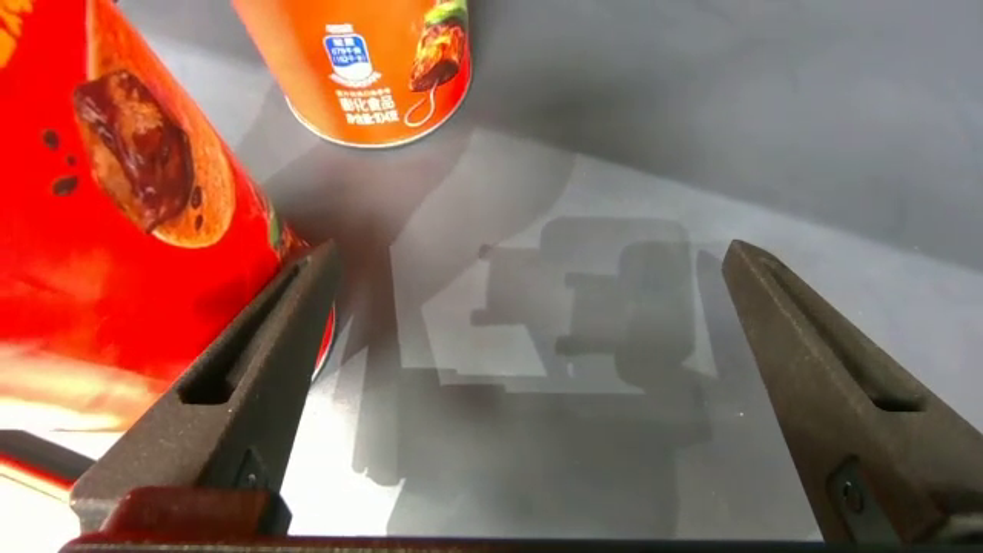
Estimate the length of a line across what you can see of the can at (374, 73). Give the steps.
Actual size ≈ 6.3 cm
Endpoints: (274, 73), (470, 73)
Size in the image = 470 - 274 = 196 px
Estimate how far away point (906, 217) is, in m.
0.168
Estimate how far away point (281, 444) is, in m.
0.092
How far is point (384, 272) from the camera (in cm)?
15.7
